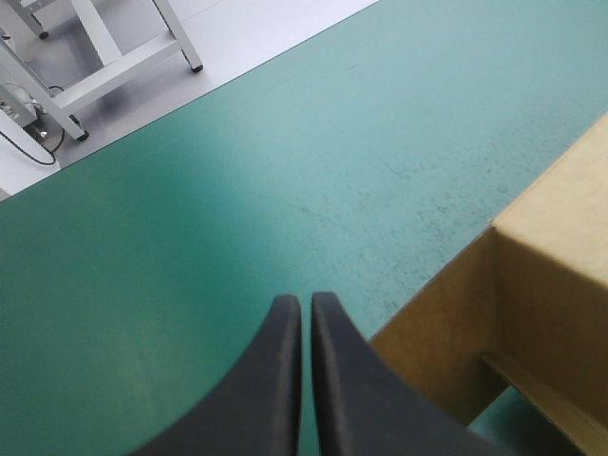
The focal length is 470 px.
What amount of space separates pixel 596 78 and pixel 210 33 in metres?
1.862

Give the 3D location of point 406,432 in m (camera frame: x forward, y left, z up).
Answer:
(0.062, -0.014, -0.030)

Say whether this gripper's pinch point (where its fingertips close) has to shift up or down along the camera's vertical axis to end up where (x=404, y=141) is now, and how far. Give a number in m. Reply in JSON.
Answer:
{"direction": "up", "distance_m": 0.101}

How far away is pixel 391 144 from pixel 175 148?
0.899 ft

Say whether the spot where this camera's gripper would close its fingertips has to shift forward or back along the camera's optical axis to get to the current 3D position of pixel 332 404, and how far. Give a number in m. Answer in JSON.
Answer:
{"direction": "back", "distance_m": 0.047}

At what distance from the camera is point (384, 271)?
43.6 centimetres

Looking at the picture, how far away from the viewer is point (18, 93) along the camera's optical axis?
2017 mm

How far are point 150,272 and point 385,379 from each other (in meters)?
0.463

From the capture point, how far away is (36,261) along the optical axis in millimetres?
555

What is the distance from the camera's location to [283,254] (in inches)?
18.67

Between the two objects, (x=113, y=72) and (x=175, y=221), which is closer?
(x=175, y=221)

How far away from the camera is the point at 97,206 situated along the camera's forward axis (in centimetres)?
58.0

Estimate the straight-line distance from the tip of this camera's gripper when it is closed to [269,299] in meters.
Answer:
0.337

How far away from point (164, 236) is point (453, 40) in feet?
1.368

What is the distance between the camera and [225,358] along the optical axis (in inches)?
16.89

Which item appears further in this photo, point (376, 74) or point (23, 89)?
point (23, 89)

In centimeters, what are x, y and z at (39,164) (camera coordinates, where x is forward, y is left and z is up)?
(172.9, 95.0, 14.5)

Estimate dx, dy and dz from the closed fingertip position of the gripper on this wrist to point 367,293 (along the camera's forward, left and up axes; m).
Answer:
(0.308, -0.059, -0.049)

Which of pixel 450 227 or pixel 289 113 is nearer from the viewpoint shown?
pixel 450 227

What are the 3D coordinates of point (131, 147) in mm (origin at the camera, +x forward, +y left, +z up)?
(624, 223, 75)

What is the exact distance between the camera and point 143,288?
0.496 meters

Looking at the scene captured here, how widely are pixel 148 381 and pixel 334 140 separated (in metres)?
0.316

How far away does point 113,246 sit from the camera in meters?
0.538

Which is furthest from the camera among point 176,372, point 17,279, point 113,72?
point 113,72

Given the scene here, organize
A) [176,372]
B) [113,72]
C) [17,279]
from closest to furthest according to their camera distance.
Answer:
[176,372]
[17,279]
[113,72]

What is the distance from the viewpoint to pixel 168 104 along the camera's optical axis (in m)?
1.888

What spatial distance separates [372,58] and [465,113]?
5.93 inches
